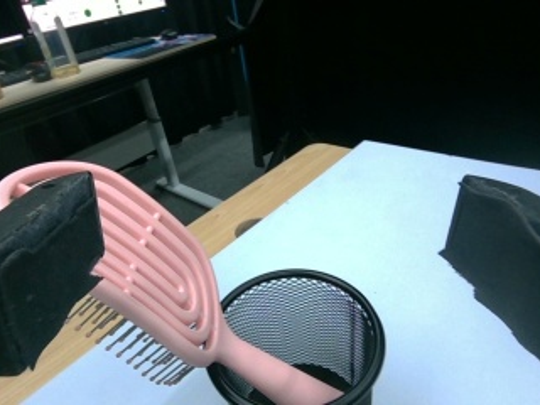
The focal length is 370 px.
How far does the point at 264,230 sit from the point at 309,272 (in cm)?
20.9

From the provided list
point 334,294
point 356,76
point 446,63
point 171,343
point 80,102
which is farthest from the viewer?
point 356,76

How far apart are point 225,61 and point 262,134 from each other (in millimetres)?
1139

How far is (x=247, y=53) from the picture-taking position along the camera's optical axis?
1342 millimetres

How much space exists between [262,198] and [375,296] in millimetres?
237

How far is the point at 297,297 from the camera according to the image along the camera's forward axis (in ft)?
0.746

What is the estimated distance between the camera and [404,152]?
538 millimetres

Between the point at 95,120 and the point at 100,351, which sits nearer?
the point at 100,351

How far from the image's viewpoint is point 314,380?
0.664 ft

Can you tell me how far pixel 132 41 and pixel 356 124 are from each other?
3.079ft

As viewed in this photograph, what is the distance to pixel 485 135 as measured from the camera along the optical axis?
1.127 meters

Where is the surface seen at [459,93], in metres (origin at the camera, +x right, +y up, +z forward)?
(0.563, 0.325, 1.122)

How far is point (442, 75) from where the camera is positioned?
3.713ft

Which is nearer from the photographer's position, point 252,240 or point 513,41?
point 252,240

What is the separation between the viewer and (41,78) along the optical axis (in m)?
1.061

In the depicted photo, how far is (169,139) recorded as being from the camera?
230.1 centimetres

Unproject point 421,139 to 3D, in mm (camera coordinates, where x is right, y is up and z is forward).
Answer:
(510, 215, 1275)

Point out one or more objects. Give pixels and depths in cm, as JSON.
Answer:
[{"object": "cup", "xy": [304, 324], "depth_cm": 24.1}, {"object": "brush", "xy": [161, 260], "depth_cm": 16.7}]
